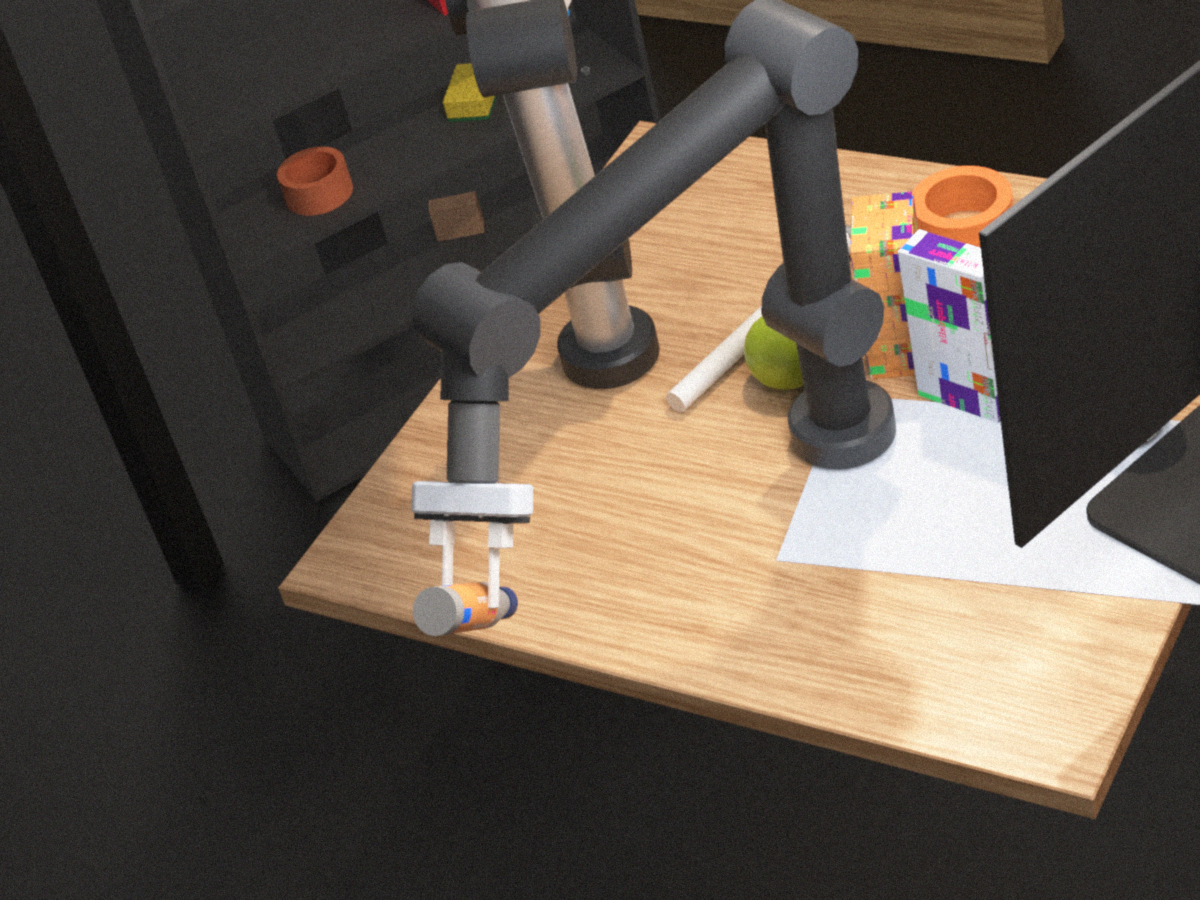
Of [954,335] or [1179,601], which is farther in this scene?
[954,335]

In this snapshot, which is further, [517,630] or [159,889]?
[159,889]

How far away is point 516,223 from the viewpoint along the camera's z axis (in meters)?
3.773

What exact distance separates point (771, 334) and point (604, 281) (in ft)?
0.584

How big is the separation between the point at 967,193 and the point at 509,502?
2.476 ft

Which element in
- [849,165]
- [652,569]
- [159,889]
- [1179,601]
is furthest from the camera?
[159,889]

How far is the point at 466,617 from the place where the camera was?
2143 millimetres

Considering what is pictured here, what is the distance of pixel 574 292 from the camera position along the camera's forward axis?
2.507 metres

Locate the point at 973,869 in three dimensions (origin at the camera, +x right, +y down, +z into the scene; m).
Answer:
(0.452, 0.507, 2.994)

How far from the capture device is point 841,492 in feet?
7.807

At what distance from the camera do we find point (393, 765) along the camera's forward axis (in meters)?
3.303

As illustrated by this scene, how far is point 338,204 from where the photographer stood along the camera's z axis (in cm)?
352.1

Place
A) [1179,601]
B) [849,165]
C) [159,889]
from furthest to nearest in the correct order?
[159,889] > [849,165] > [1179,601]

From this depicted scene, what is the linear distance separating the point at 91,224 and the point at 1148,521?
2.604 metres

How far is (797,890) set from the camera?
302.2cm

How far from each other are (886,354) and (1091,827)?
32.75 inches

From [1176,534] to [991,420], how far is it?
24.5 cm

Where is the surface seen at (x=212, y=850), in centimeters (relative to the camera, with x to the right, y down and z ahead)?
(-50.9, 52.6, 325.4)

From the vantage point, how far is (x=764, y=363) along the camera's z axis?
246.4 centimetres

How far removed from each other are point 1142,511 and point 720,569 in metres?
0.393

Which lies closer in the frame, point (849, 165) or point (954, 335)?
point (954, 335)

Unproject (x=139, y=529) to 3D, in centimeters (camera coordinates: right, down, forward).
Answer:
(-70.0, 12.1, 376.1)

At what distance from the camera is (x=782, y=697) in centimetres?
220.2
